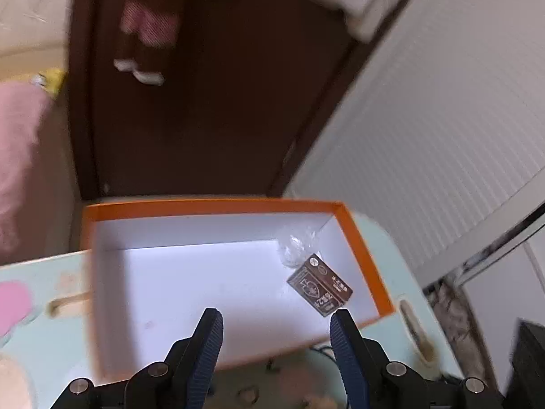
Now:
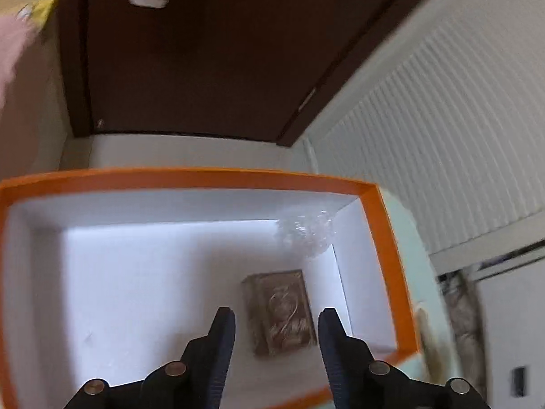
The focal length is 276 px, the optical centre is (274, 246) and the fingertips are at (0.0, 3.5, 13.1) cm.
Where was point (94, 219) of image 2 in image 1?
[146, 240]
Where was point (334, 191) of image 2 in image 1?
[313, 211]
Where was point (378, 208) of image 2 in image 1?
[349, 222]
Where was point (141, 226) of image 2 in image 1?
[180, 246]
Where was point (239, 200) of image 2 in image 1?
[248, 225]
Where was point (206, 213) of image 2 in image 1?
[223, 233]
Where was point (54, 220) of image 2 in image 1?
[120, 239]
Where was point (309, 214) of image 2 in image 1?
[300, 233]
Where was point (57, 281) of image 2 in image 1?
[122, 284]
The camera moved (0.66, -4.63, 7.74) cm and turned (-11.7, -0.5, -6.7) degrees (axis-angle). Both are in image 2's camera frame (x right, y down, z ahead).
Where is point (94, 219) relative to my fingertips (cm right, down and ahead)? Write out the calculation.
In image 1: (146, 240)
Lens distortion: too large to triangulate
Depth by eye ≈ 14.8 cm
Right of the camera ≈ -11.4 cm
Down from the camera ≈ -1.7 cm
From the fingertips = (right, down, depth) − fingertips = (-11.4, -1.7, 14.8) − (0.0, 3.5, 13.1) = (-11.4, -5.2, 1.7) cm
Would closing now pinch that exact spot? no
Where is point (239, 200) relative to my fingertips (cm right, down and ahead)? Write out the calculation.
In image 1: (248, 225)
Lens distortion: small
With the camera's turn undone = (248, 225) rotated by (11.7, 0.5, 6.7) degrees = (256, 164)
Disparity in y = 164 − 200 = -36 px
Pixels from centre = 164 − 246 = -82 px
Depth = (focal length × move down − pixels from centre × move ahead) / disparity = (276 × (-4.63) − (-82) × 7.74) / (-36) = (-1277.88 − (-634.68)) / (-36) = -643.2 / (-36) = 17.9 cm
Right of the camera = (x − centre x) × depth / focal length = (239 − 274) × 17.9 / 276 = -2.3 cm
Down from the camera = (y − centre y) × depth / focal length = (200 − 246) × 17.9 / 276 = -3.0 cm
From the fingertips = (right, down, depth) − fingertips = (-2.3, -3.0, 17.9) − (0.0, 3.5, 13.1) = (-2.3, -6.5, 4.8) cm
Would closing now pinch that exact spot? no
